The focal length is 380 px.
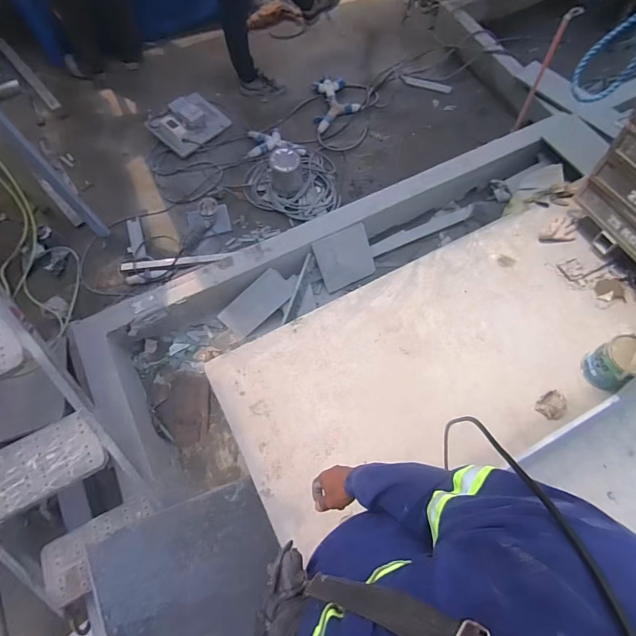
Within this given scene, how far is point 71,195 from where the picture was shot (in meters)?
2.04

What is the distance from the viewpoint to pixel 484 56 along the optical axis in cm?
228.2

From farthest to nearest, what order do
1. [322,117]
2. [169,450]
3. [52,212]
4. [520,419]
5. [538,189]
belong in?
[322,117]
[52,212]
[538,189]
[169,450]
[520,419]

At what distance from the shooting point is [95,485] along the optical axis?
1524mm

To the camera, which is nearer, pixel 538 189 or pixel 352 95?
pixel 538 189

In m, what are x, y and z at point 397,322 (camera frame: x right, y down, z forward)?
(0.349, 0.021, 1.628)

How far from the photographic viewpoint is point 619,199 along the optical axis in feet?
4.83

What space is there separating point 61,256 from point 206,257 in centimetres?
75.4

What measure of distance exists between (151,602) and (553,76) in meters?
2.81

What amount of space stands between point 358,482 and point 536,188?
1.83 metres

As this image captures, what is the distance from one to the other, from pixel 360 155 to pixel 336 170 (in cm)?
19.6

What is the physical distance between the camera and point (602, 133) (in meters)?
1.86

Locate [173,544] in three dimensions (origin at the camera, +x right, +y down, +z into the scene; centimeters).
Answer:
(-45.6, 72.8, 123.8)

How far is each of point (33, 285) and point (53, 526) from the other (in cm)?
116.8

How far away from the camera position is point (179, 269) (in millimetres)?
1925

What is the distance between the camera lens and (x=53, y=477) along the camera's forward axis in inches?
46.81

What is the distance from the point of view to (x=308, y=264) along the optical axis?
1.80m

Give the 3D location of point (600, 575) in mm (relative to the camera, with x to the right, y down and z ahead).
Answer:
(144, 131, 177)

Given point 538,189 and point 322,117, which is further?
point 322,117

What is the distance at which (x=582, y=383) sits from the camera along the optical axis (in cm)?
143.5

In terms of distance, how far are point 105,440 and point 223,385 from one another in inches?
17.95

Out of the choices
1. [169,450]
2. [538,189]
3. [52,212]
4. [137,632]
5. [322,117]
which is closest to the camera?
[137,632]

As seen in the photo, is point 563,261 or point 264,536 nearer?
point 264,536
